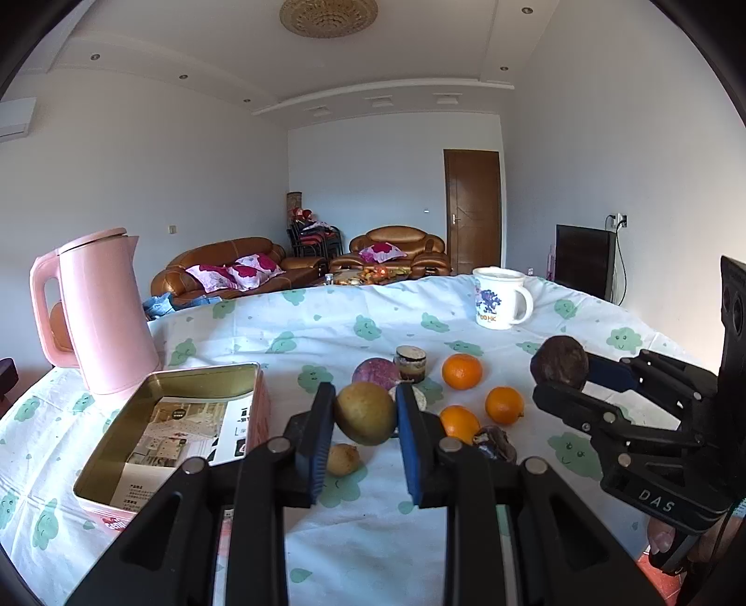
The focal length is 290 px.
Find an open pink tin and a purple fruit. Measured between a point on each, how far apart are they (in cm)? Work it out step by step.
Open pink tin: at (187, 420), depth ≈ 25.4 cm
Purple fruit: at (376, 373), depth ≈ 27.4 cm
Gap in the image plane ≈ 21.3 cm
Depth gap = 27.4 - 25.4 = 2.0 cm
Straight-line distance = √(gap in the image plane² + depth gap²) = √(21.3² + 2.0²) = 21.4 cm
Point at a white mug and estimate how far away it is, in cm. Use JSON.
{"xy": [501, 299], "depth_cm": 44.0}
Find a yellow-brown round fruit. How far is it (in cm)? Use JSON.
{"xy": [365, 413], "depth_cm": 10.1}
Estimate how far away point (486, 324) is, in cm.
47.4
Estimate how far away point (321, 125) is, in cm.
398.0
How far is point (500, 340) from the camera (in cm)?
41.9
